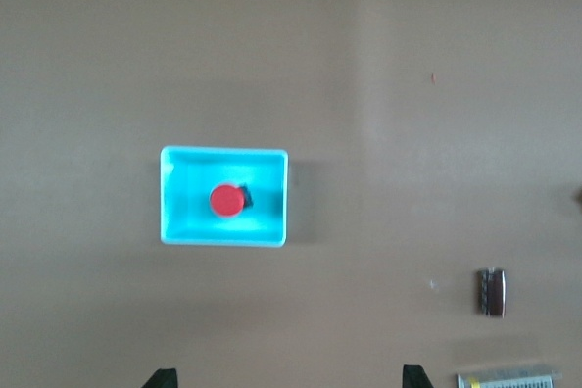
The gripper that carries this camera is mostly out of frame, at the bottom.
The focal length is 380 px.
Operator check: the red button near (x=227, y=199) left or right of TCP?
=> left
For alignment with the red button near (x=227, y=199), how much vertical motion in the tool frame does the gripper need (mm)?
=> 76 up
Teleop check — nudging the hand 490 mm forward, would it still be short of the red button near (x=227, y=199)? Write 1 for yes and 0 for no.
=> 0
